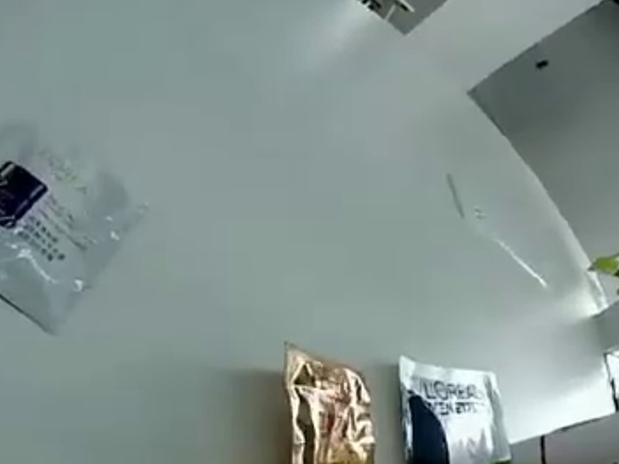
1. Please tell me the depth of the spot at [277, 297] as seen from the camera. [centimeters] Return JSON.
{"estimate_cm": 14.9}
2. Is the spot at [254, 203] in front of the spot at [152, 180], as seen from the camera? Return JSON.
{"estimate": false}
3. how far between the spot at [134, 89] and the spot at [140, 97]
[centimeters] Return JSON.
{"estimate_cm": 0.7}
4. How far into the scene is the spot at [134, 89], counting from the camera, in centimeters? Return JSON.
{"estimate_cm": 16.1}
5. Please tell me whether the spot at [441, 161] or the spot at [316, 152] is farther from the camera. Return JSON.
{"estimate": "spot at [441, 161]"}
